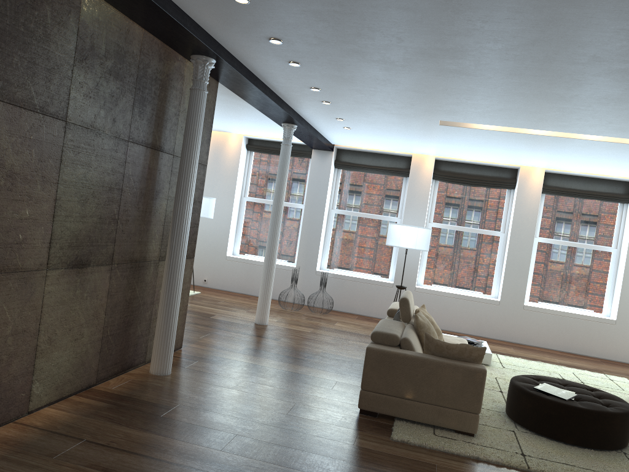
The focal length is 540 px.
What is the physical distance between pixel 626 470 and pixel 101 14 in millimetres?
5166

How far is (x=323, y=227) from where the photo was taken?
10.1 meters

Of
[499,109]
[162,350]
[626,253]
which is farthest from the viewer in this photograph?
[626,253]

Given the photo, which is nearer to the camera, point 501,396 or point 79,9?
point 79,9

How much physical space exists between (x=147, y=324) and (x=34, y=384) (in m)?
1.46

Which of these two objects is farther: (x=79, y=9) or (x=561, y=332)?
(x=561, y=332)

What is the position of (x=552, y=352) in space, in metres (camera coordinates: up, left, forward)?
(-1.92, -3.92, 8.96)

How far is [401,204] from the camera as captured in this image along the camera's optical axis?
398 inches

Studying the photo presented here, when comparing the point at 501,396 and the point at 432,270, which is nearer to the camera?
the point at 501,396

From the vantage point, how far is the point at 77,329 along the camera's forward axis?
4089 mm

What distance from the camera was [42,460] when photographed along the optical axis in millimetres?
3138

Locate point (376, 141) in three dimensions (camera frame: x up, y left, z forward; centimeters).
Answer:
(153, -100, 876)

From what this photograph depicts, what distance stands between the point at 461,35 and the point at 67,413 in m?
3.81

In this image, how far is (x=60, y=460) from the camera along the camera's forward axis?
3.17 meters

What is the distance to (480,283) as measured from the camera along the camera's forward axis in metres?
9.77

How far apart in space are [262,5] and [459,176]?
670cm

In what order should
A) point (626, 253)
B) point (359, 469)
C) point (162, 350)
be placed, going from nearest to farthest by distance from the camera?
point (359, 469), point (162, 350), point (626, 253)

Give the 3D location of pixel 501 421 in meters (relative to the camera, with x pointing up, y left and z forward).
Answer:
(-1.69, -1.71, 4.98)

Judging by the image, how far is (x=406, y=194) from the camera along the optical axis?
1006 cm

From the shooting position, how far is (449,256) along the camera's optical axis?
990 cm

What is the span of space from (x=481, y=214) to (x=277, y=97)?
16.3 feet

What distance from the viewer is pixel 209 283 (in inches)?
416

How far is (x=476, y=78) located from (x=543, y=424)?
3031 mm
